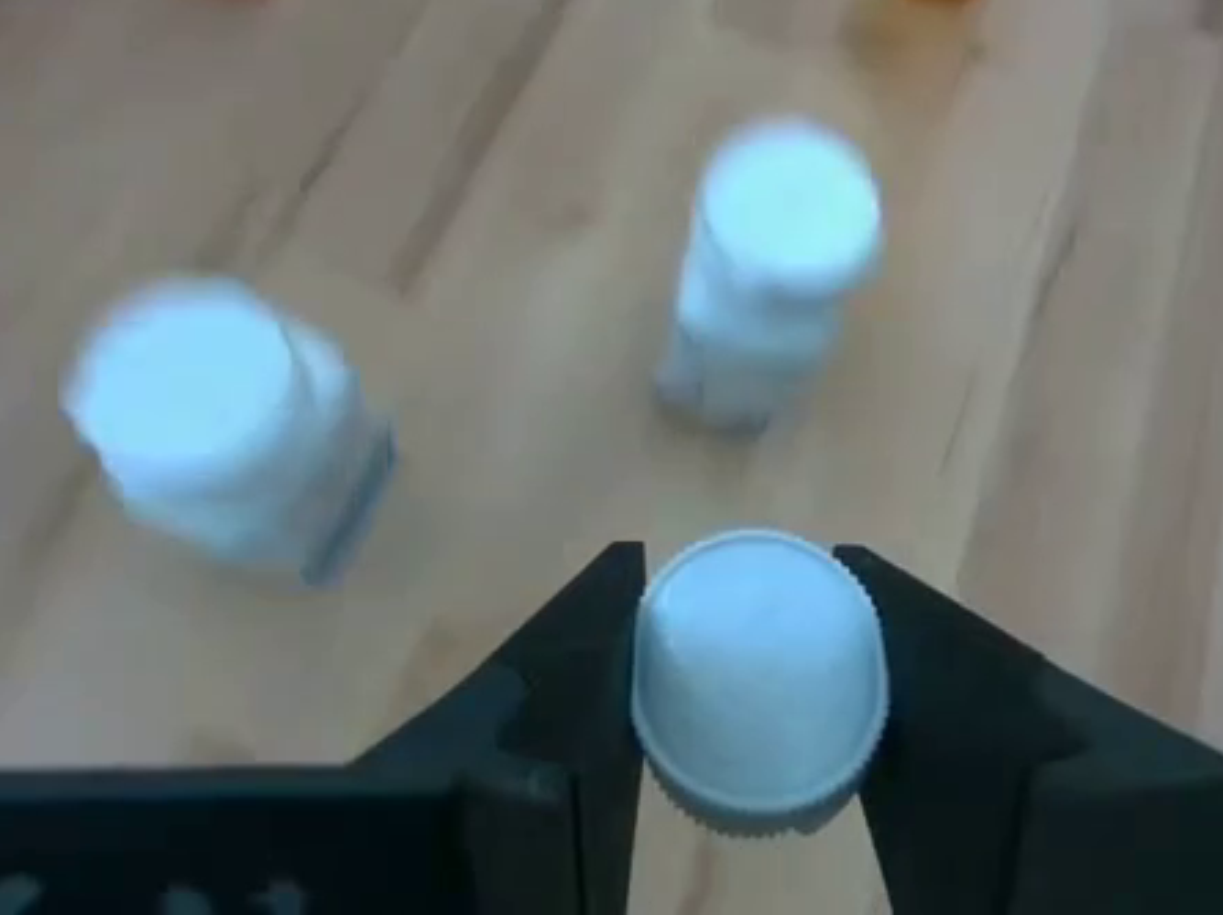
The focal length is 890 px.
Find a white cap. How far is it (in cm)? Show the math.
Location: (680, 748)
Endpoints: (761, 531), (761, 833)
Size in pixels = 833 − 531 = 302 px
Physical size ≈ 2.8 cm
Depth = focal length × physical size ÷ size in pixels = 890 × 2.8 ÷ 302 = 8.3 cm
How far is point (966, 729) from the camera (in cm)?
6.7
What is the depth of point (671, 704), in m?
0.083
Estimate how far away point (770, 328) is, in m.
0.197
